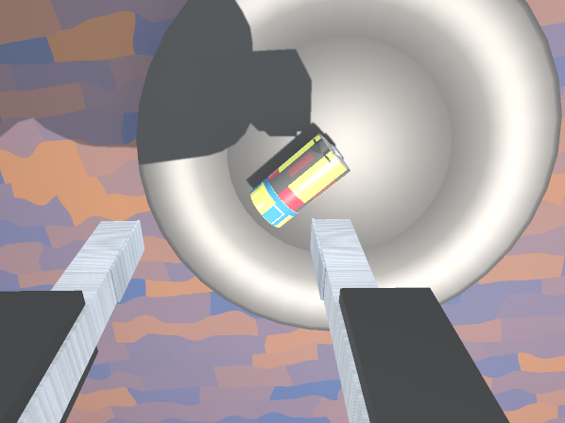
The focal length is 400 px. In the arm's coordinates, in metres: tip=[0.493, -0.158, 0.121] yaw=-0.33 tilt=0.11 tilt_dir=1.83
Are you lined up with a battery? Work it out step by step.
Battery: pixel (299, 181)
Going straight down, the gripper lands at: (249, 163)
Offset right in the image ≈ 0.028 m
Offset up in the image ≈ -0.002 m
Image right, in the arm's axes = (cos(yaw), sin(yaw)) = (cos(-0.33), sin(-0.33)) = (0.946, -0.324)
Image up, in the arm's axes = (-sin(yaw), cos(yaw)) = (0.324, 0.946)
Move = offset right · image right + offset up · image up = 0.028 · (0.946, -0.324) + (-0.002) · (0.324, 0.946) = (0.026, -0.011) m
Goal = tip + move = (0.493, -0.158) + (0.026, -0.011) = (0.519, -0.169) m
Length of the move = √(0.026² + (-0.011)²) = 0.028 m
Lined up (within 0.02 m)? 0.028 ≥ 0.02, so no
